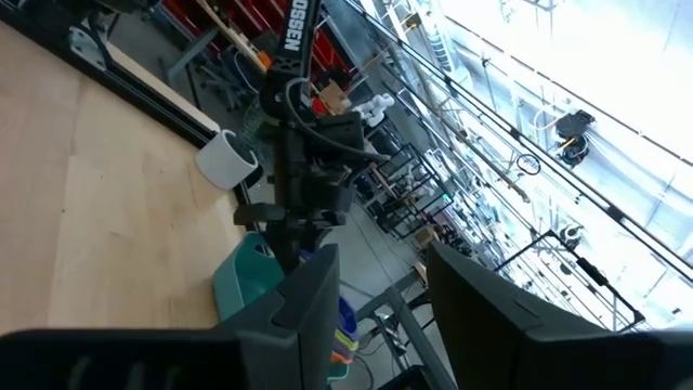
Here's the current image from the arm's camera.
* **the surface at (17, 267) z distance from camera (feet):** 1
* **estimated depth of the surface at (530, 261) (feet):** 15
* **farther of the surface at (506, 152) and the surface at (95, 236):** surface at (506, 152)
